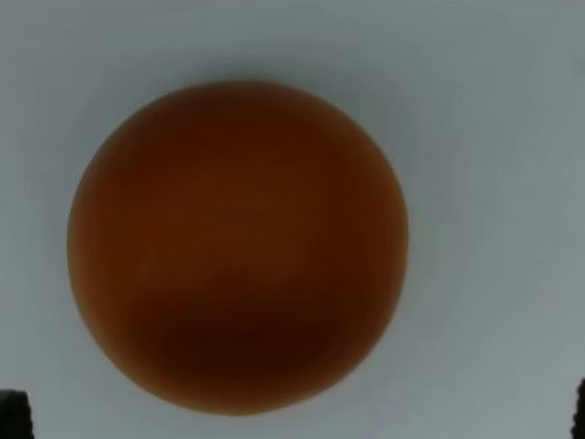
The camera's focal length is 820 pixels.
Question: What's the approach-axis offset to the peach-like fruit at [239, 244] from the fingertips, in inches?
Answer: Still 0.7 in.

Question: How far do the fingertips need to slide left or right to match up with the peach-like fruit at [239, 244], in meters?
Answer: It comes to 0.011 m left.

